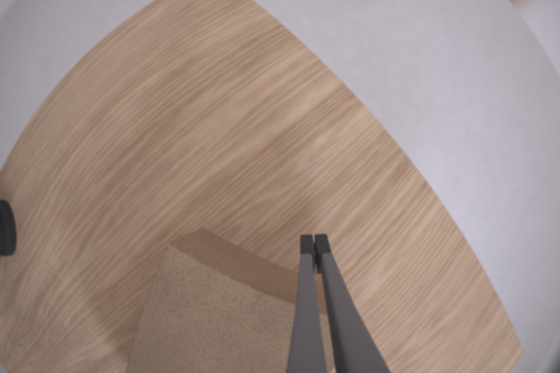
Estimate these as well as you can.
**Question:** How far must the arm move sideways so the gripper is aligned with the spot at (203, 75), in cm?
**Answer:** 11 cm left

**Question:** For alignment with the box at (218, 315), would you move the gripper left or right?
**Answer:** left

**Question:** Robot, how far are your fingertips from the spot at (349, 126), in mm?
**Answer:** 141 mm

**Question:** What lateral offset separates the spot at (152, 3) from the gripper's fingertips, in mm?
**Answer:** 215 mm left

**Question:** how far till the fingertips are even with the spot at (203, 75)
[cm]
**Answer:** 12 cm

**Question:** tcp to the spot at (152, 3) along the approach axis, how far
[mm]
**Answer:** 149 mm

